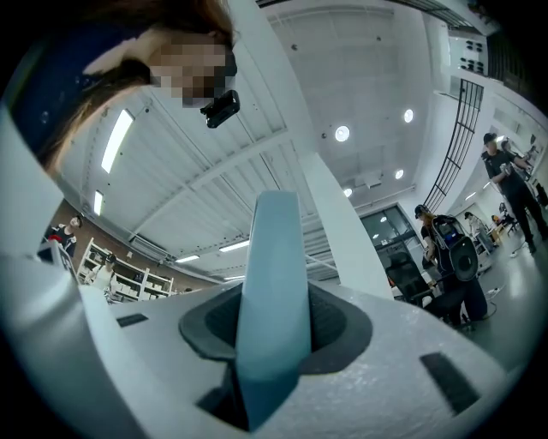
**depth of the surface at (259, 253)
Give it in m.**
0.1m

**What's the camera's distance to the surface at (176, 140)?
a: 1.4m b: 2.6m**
a

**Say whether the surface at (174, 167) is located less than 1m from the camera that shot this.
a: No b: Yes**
a

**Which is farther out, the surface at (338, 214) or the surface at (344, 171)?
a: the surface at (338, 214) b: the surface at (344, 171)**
b

